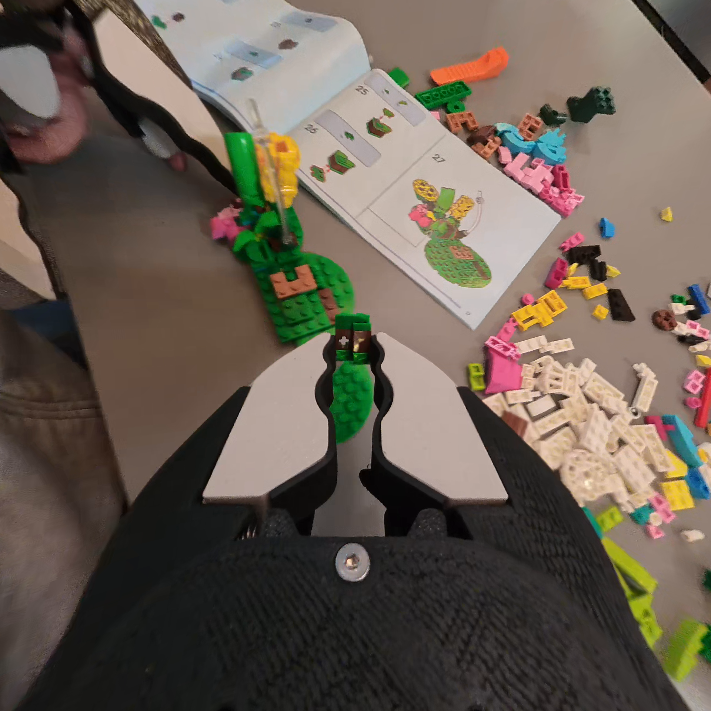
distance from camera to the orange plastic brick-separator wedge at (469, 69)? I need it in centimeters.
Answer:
about 25.6cm
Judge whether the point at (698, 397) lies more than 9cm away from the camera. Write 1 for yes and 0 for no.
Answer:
1
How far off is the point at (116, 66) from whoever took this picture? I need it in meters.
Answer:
about 0.144m
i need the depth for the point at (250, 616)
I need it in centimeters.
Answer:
about 4.4cm
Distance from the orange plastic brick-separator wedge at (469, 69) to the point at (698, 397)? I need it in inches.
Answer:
about 12.3in
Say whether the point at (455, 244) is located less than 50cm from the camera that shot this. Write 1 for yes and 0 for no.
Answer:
1
